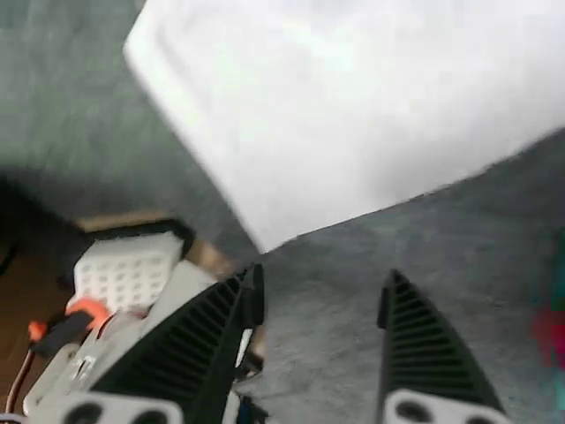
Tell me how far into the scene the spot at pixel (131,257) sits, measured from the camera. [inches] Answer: 7.9 inches or so.
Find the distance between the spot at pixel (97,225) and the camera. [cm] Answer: Close to 21.5 centimeters.
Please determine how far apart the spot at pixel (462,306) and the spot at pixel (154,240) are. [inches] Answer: approx 6.4 inches
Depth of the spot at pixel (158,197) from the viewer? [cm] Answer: I'd estimate 19.8 centimeters.
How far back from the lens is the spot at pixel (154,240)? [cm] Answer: Roughly 20.4 centimeters from the viewpoint.
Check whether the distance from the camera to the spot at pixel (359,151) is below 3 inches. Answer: No
